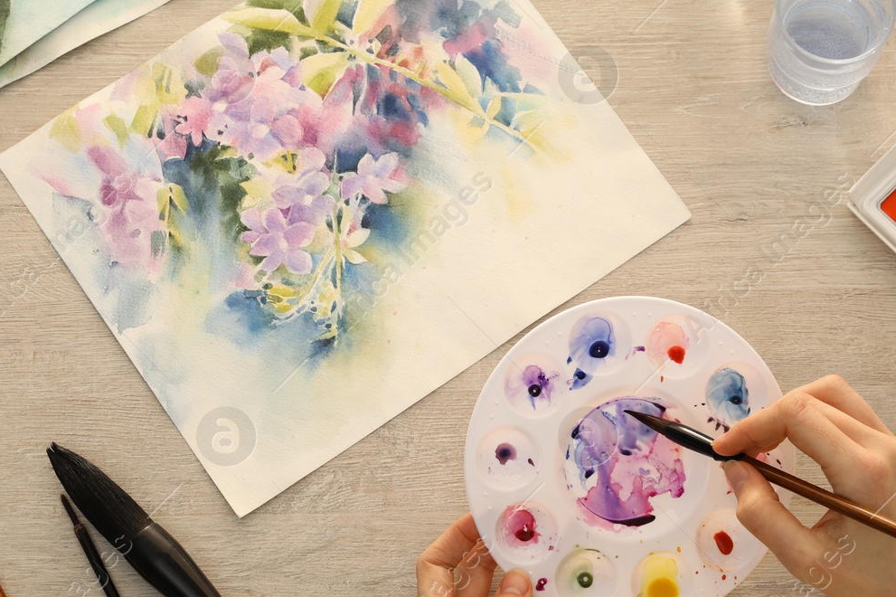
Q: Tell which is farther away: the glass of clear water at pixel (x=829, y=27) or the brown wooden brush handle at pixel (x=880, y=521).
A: It's the glass of clear water.
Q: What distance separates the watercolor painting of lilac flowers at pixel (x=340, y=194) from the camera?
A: It's about 718 millimeters away.
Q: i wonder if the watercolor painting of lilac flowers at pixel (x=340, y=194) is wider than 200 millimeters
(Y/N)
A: Y
